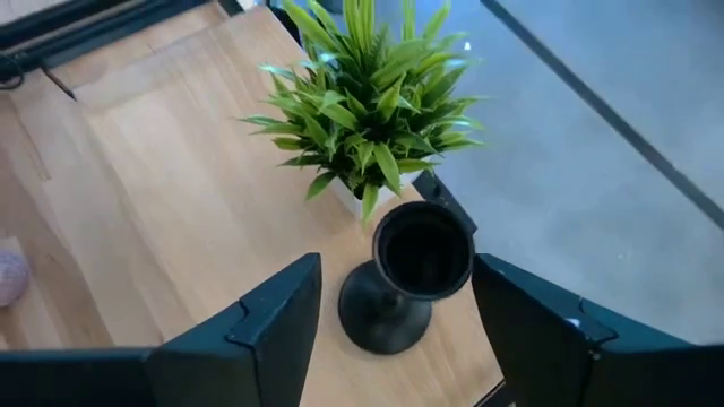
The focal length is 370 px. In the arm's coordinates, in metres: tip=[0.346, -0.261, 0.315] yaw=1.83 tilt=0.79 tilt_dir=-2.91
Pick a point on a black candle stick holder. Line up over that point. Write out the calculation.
Black candle stick holder: at (415, 271)
Going straight down, the gripper lands at: (400, 279)
Offset right in the image ≈ 0.006 m
Offset up in the image ≈ 0.005 m
Image right, in the arm's axes = (cos(yaw), sin(yaw)) = (cos(1.83), sin(1.83)) = (-0.256, 0.967)
Image up, in the arm's axes = (-sin(yaw), cos(yaw)) = (-0.967, -0.256)
Move = offset right × image right + offset up × image up = 0.006 × (-0.256, 0.967) + 0.005 × (-0.967, -0.256) = (-0.006, 0.005) m
New position = tip + move = (0.346, -0.261) + (-0.006, 0.005) = (0.340, -0.256) m
Distance to move = √((-0.006)² + 0.005²) = 0.008 m
Lined up before moving (within 0.02 m)? 0.008 < 0.02, so yes
